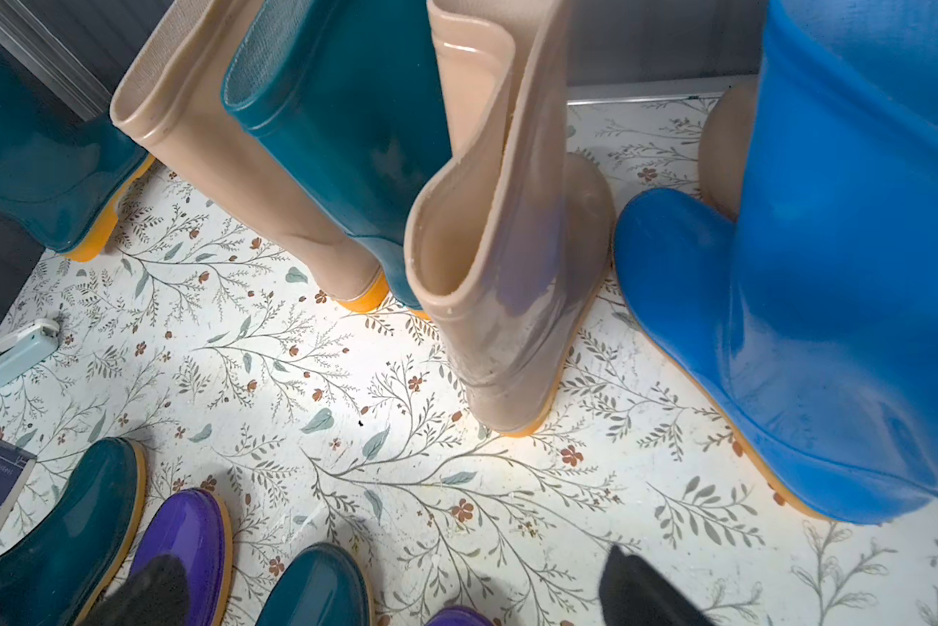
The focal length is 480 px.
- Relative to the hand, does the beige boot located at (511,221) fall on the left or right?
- Right
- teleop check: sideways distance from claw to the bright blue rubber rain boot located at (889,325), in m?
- Right 0.157 meters
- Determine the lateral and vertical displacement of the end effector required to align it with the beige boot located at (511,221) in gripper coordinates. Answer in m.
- Right 0.035 meters, up 0.041 meters
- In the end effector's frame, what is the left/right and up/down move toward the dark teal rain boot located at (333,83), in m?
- Left 0.037 meters, up 0.072 meters
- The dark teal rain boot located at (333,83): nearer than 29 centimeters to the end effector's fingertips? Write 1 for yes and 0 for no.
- 1
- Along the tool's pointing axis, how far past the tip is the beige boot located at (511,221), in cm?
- 9.1 centimeters
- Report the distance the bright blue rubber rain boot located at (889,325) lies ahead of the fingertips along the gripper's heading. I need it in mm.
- 76 millimeters
